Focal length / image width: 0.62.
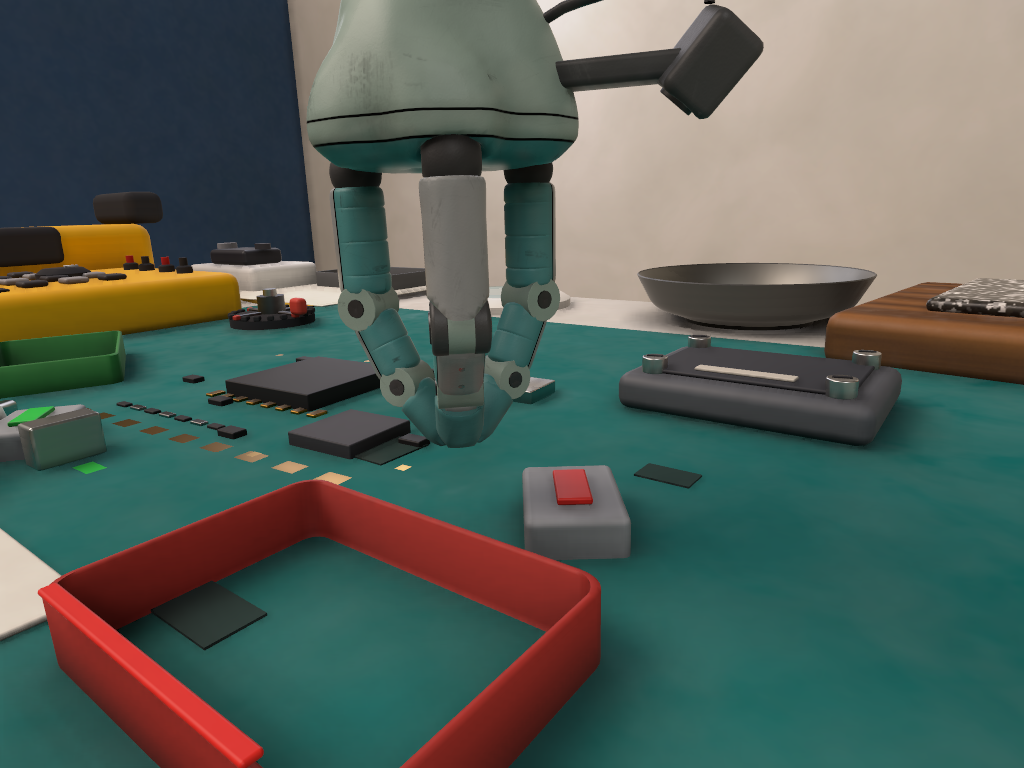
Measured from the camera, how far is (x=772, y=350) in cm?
58.0

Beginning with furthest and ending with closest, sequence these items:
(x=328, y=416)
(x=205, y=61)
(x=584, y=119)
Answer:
(x=205, y=61)
(x=584, y=119)
(x=328, y=416)

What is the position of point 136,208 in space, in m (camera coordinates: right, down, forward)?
(-0.603, -0.282, 1.042)

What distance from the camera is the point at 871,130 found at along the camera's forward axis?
5.328ft

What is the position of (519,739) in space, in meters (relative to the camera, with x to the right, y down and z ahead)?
(0.002, 0.085, 0.156)

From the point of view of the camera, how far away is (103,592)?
0.206 metres

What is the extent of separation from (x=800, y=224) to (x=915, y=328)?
1.421m

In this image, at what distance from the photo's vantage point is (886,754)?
0.154m

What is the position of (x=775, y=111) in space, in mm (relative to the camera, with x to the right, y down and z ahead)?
(708, -732, 1745)

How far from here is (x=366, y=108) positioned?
18.8 cm

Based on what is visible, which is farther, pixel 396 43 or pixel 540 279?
pixel 540 279

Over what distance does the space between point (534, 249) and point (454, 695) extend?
0.518 ft

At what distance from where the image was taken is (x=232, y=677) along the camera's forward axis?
0.612 ft

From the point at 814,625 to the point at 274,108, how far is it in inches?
122.07

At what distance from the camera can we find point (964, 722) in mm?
163

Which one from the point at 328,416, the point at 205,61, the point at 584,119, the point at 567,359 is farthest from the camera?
the point at 205,61

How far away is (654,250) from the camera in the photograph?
203.9 cm

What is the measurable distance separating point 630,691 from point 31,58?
9.012 ft

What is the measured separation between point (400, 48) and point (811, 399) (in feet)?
0.918

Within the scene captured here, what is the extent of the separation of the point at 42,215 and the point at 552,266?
8.384 ft

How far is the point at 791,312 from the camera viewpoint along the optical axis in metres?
0.655

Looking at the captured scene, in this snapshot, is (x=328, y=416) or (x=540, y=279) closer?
(x=540, y=279)

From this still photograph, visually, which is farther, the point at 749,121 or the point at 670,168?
the point at 670,168
